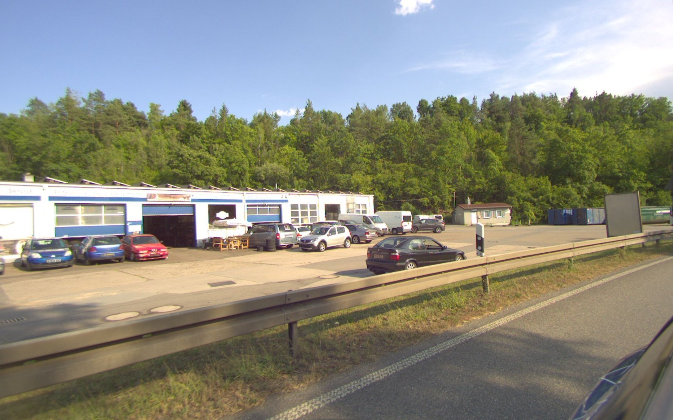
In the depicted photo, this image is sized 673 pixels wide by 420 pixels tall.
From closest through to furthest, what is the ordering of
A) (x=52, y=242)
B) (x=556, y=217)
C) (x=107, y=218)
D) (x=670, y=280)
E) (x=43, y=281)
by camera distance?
(x=670, y=280)
(x=43, y=281)
(x=52, y=242)
(x=107, y=218)
(x=556, y=217)

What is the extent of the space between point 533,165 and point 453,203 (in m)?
16.8

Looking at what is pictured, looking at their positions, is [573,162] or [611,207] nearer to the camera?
[611,207]

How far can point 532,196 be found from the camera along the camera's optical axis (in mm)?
64695

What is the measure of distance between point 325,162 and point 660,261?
63311mm

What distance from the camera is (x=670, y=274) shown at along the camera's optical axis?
7812 millimetres

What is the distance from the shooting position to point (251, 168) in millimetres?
73980

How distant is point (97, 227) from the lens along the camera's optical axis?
21837mm

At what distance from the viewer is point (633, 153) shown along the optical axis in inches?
2854

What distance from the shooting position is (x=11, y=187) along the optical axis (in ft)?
61.8

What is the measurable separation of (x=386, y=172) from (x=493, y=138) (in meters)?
27.8

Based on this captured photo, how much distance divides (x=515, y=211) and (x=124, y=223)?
62406mm

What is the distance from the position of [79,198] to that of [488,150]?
69.6 metres

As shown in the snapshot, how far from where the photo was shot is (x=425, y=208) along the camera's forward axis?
2816 inches

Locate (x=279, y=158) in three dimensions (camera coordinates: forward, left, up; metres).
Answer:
(76.61, 11.49, 10.09)

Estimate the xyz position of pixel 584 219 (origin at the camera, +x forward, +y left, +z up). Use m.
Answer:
(54.68, -39.68, -2.05)

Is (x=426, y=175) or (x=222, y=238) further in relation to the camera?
(x=426, y=175)

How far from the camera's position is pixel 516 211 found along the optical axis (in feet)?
209

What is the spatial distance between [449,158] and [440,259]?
2375 inches

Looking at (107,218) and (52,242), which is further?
(107,218)

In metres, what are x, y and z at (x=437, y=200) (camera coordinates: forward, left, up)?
(68.47, -20.75, 1.09)

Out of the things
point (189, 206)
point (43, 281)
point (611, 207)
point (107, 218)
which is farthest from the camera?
point (189, 206)

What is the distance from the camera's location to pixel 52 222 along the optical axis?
2002cm
